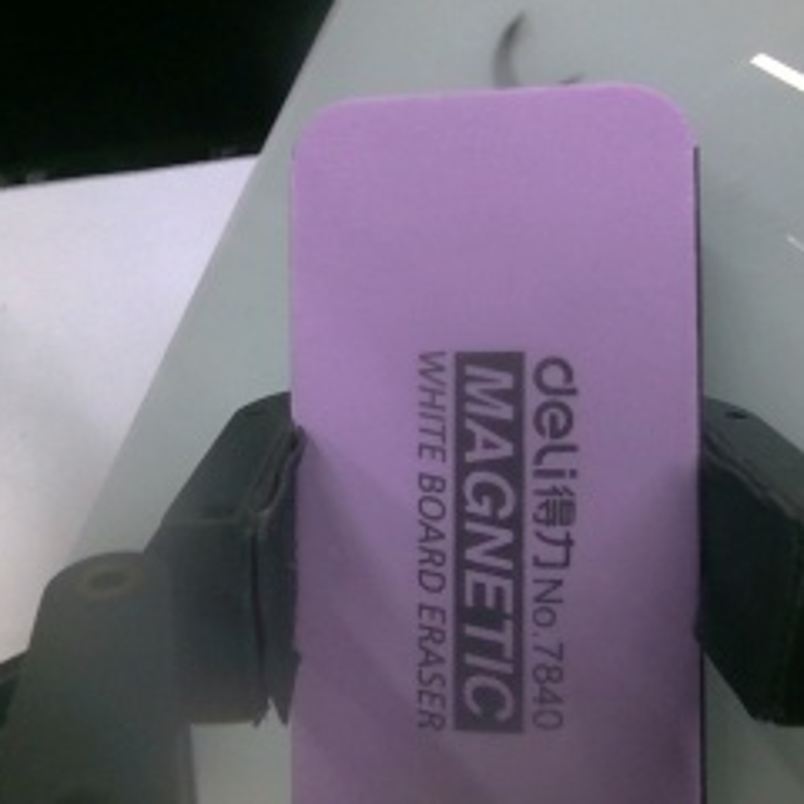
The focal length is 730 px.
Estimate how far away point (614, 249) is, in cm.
8.5
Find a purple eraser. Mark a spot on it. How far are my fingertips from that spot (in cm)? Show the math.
Where the fingertips would meet: pixel (478, 444), depth ≈ 11.2 cm
Purple eraser: pixel (497, 256), depth ≈ 8.7 cm
Ahead = object depth − fingertip depth = 8.7 − 11.2 = -2.5 cm
Right of the fingertips ≈ 0.0 cm
Down from the fingertips ≈ -2.4 cm
Straight-line distance = √(ahead² + right² + down²) = √((-2.5)² + 0.0² + (-2.4)²) = 3.5 cm
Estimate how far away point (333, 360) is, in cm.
9.0
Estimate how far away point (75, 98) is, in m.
1.277
